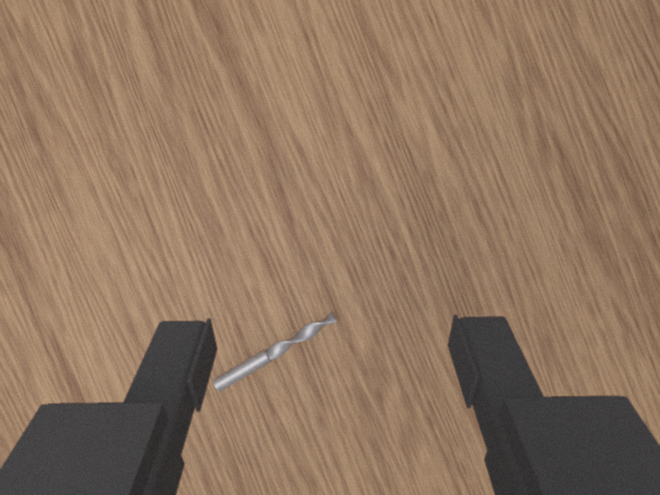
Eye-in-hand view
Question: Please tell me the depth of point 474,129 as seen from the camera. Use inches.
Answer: 14.3in

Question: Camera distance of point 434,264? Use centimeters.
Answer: 36.6cm

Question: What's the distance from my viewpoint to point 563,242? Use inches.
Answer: 14.4in

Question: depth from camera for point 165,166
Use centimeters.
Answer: 36.3cm

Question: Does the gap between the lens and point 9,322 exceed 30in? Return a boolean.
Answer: False

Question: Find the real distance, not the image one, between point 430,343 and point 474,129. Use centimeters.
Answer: 18.5cm

